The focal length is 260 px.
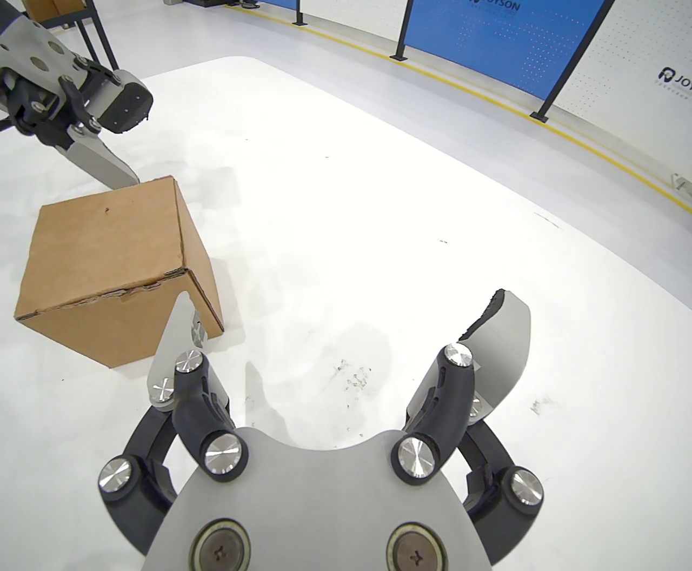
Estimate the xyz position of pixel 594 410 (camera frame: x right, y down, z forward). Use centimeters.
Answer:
(21.0, 9.6, 18.1)

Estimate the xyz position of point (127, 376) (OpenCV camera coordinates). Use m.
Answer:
(-0.139, 0.063, 0.183)

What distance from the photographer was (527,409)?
0.594 feet

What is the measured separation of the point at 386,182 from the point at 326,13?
3.320 metres

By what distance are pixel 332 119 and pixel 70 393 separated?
41.9 centimetres

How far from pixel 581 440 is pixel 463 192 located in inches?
10.29

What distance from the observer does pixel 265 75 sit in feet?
1.444

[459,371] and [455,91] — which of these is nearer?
[459,371]

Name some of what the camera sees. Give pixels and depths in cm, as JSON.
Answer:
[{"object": "carton", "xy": [115, 271], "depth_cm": 12.8}]

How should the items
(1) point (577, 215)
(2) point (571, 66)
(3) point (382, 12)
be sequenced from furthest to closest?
(3) point (382, 12) → (2) point (571, 66) → (1) point (577, 215)

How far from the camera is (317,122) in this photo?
0.365 meters

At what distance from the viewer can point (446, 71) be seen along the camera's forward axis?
6.757 feet

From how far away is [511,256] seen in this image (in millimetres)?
255

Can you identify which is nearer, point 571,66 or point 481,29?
point 571,66

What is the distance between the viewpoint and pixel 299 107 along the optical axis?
15.19 inches

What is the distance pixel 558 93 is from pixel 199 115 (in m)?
2.518

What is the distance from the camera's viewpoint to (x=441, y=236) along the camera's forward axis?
0.867 feet

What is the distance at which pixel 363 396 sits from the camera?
7.19 inches
